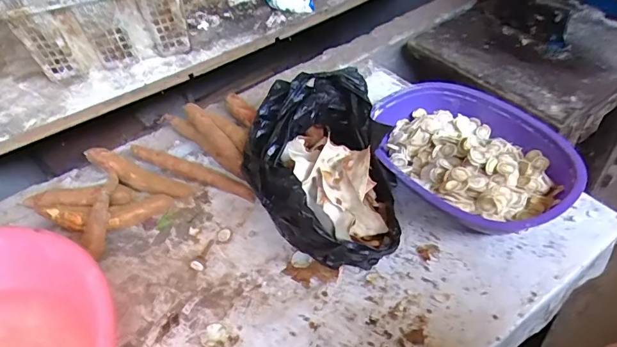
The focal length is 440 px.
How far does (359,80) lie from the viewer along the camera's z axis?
2.228ft

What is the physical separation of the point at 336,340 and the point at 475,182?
266 millimetres

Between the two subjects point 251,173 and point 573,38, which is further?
point 573,38

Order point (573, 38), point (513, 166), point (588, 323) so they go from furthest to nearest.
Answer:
1. point (588, 323)
2. point (573, 38)
3. point (513, 166)

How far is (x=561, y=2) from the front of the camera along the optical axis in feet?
2.895

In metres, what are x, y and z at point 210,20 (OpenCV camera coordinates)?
(-0.230, -0.360, 1.032)

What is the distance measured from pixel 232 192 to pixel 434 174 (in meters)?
0.315

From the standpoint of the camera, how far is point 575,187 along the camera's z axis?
20.76 inches

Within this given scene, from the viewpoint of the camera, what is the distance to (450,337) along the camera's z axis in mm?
502

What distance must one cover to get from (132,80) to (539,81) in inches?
30.19

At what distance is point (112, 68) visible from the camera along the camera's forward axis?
0.919 m

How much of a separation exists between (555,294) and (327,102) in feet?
1.310

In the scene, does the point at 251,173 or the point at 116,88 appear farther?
the point at 116,88

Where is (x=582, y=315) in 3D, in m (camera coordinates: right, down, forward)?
(0.678, 0.353, 1.084)

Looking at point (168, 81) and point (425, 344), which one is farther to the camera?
point (168, 81)

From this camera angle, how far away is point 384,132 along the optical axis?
638 millimetres

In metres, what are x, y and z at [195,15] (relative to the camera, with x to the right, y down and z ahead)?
(-0.274, -0.383, 1.061)

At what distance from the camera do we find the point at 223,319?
0.553 meters

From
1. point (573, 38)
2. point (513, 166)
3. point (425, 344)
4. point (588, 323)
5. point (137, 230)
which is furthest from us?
point (588, 323)

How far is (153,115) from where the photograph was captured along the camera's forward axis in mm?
1630

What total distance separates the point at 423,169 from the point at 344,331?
25.1 cm

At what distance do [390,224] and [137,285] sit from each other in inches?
14.00

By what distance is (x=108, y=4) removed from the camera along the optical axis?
32.12 inches
